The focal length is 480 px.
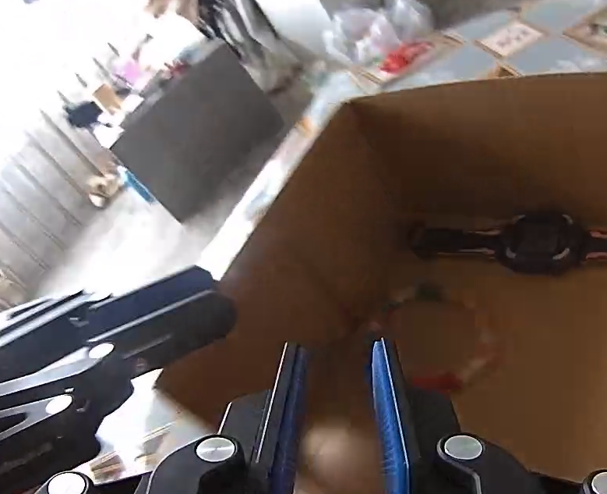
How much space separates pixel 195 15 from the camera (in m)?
1.747

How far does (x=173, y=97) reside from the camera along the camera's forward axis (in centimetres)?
145.2

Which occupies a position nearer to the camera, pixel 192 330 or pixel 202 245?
pixel 192 330

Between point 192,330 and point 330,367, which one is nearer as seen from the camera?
point 192,330

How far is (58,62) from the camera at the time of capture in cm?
205.2

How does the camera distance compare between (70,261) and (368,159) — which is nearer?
(368,159)

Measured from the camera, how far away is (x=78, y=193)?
7.255ft

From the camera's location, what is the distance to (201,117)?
5.037ft

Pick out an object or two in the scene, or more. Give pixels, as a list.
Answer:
- black watch (547,239)
- multicoloured bead bracelet (462,332)

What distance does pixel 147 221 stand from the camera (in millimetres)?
1799

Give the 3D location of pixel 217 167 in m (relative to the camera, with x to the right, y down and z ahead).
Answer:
(-0.301, -0.276, 1.635)

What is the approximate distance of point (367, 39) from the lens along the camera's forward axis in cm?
154.8

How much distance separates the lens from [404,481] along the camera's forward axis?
0.228ft

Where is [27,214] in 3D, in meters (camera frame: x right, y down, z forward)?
(-1.342, -0.152, 2.039)

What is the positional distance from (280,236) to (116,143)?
1.338 metres

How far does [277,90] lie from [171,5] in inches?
22.92

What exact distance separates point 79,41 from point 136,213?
3.378ft

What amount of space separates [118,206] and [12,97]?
0.783 m
